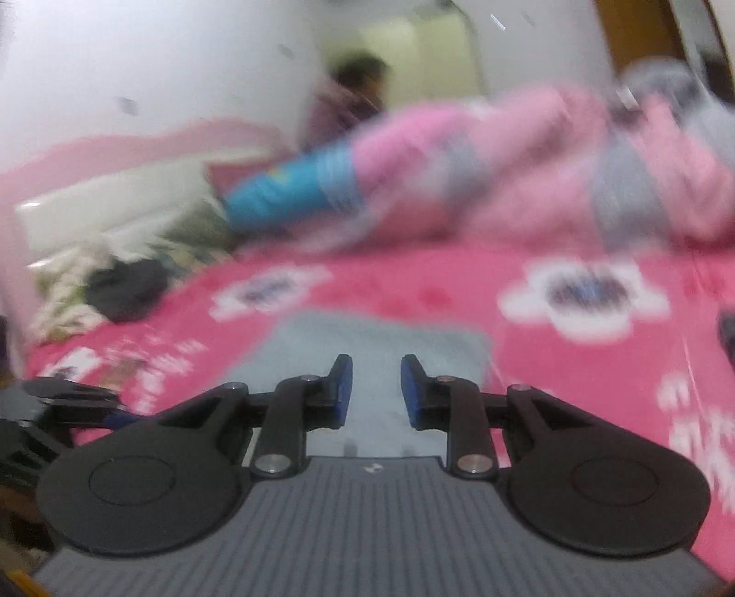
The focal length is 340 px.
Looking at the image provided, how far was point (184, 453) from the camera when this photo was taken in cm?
5.2

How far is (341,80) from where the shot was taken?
3.694 ft

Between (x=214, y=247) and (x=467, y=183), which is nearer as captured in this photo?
(x=467, y=183)

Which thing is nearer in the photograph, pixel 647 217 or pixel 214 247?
pixel 647 217

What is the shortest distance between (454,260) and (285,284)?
35.1cm

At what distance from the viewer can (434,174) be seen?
708mm

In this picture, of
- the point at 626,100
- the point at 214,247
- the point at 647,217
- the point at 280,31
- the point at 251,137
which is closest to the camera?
the point at 647,217

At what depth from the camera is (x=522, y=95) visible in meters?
0.70

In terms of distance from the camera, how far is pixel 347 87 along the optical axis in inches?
43.84

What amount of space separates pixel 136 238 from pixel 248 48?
1.34 metres

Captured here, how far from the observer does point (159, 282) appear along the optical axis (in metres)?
0.78

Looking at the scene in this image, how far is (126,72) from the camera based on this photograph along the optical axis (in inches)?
36.06

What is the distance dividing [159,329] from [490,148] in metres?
0.80

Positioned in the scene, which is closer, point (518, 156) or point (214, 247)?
point (518, 156)

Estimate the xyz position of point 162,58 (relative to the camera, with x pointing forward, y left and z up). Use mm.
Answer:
(1066, 942, 998)

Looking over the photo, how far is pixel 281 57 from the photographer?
5.914 feet

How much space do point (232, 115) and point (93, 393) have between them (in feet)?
5.35

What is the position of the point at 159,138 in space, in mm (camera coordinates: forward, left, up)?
(1071, 843, 562)

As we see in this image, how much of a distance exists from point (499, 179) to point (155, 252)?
1.05 metres

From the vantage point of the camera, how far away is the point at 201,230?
100.8 cm

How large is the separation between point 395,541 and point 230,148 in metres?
1.65

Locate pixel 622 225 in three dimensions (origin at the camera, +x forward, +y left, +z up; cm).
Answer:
(47.2, -43.3, 9.7)

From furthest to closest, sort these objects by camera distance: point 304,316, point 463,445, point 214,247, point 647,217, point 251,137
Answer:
point 251,137 → point 214,247 → point 647,217 → point 304,316 → point 463,445
